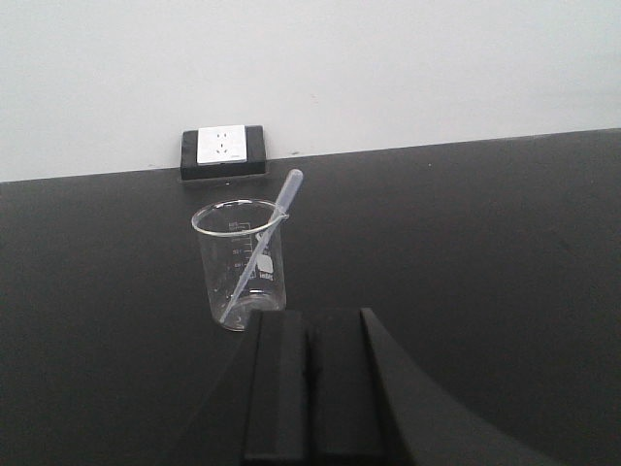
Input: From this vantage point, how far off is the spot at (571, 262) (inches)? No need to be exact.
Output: 19 in
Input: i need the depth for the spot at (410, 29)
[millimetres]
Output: 843 mm
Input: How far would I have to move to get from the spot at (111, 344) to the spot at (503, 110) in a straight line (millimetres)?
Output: 797 mm
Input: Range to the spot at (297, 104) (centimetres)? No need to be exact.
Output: 88 cm
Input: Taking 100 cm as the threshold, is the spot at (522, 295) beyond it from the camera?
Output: No
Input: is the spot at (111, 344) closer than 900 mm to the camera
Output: Yes
